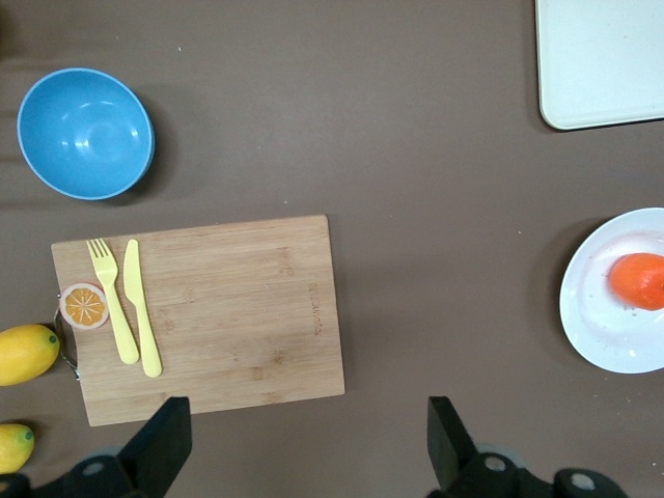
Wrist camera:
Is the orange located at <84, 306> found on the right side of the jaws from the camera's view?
no
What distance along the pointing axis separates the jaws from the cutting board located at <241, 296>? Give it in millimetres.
333 millimetres or so.
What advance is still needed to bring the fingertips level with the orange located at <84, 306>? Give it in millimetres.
Looks like 314 millimetres.
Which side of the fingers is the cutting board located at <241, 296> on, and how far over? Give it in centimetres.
It's 10.7 centimetres left.
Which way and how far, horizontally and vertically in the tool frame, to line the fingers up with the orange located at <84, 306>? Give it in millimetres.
It's 292 millimetres left and 29 millimetres down in the gripper's frame.
